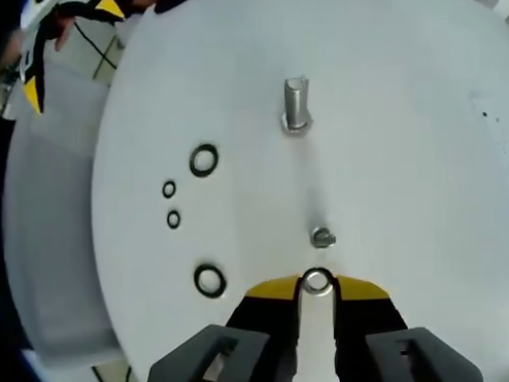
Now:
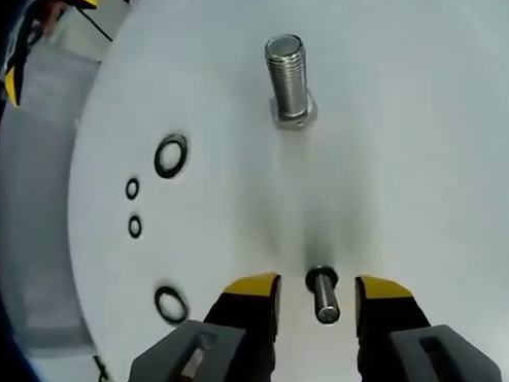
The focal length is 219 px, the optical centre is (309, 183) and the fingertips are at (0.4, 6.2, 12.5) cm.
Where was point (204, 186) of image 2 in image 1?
[235, 181]
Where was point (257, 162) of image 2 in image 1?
[273, 160]
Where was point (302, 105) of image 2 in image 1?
[304, 117]
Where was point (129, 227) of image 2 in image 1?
[167, 220]
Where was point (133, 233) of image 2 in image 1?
[172, 224]
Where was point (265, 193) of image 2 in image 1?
[282, 190]
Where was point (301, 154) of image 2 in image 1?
[305, 158]
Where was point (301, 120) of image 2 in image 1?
[303, 129]
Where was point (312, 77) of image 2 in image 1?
[310, 93]
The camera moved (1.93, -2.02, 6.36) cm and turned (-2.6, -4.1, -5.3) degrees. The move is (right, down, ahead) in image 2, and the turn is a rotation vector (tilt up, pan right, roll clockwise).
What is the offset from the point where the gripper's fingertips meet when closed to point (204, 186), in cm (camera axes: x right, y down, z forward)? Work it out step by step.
Same point in image 1: (235, 181)
Lens distortion: too large to triangulate
Estimated depth ≈ 14.3 cm
Right of the camera ≈ -7.4 cm
Down from the camera ≈ 0.3 cm
From the fingertips = (right, down, depth) − fingertips = (-7.4, 0.3, 14.3) − (0.4, 6.2, 12.5) = (-7.8, -5.9, 1.8) cm
Between the fingers? no
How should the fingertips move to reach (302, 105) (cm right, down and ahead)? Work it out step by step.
Same point in image 1: (304, 117)
Lens distortion: small
Corrected for the turn = (304, 117) rotated by (2.6, 4.1, 5.3) degrees = (326, 106)
Shift in x = 326 − 302 = 24 px
Pixels from centre = 326 − 309 = 17 px
Depth = (focal length × move right − pixels from centre × move ahead) / shift = (219 × 1.93 − 17 × 6.36) / 24 = (422.67 − 108.12) / 24 = 314.55 / 24 = 13.1 cm
Right of the camera ≈ -0.4 cm
Down from the camera ≈ -4.9 cm
From the fingertips = (right, down, depth) − fingertips = (-0.4, -4.9, 13.1) − (0.4, 6.2, 12.5) = (-0.8, -11.1, 0.6) cm
Between the fingers? no
